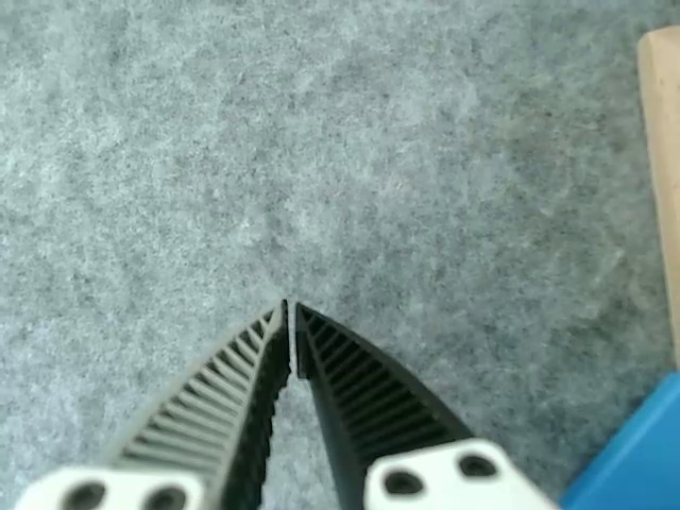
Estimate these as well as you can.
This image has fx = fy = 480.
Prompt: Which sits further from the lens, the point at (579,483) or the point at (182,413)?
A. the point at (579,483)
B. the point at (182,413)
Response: A.

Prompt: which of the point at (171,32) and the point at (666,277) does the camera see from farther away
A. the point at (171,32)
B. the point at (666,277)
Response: A.

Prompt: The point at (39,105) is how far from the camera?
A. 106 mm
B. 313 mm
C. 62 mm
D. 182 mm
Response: D.

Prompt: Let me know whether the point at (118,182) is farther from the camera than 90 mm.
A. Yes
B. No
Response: A.

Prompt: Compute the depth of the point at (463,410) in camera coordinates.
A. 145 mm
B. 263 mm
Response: A.

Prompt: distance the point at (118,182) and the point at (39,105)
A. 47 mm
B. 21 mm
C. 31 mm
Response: A.

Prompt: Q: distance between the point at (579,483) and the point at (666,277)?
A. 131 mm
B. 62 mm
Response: B.

